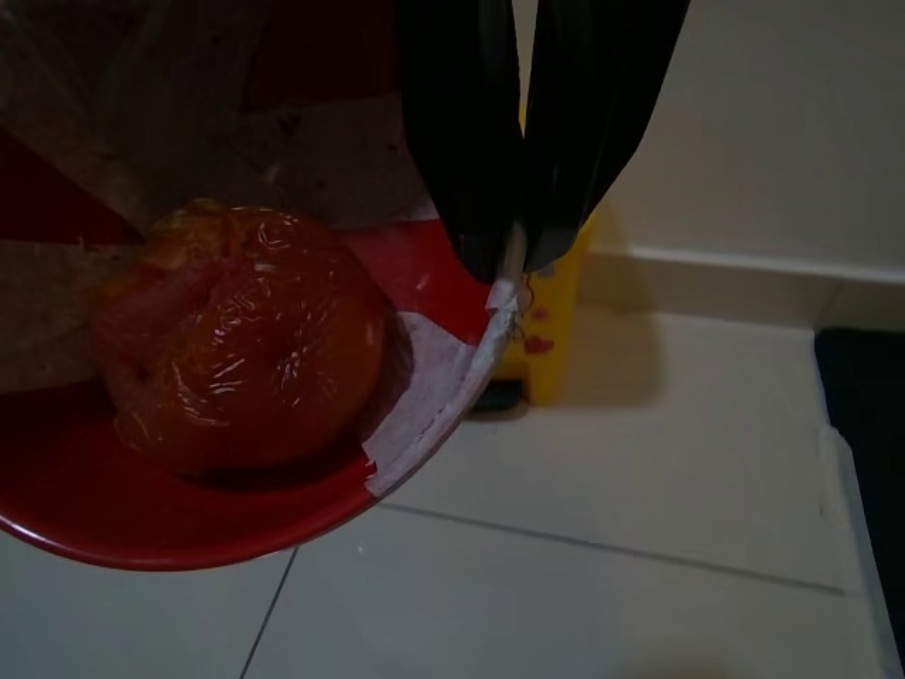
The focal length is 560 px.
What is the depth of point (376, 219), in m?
0.160
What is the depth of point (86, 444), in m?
0.133
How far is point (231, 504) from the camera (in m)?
0.126
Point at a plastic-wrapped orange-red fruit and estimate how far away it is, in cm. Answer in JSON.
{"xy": [241, 338], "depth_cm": 12.6}
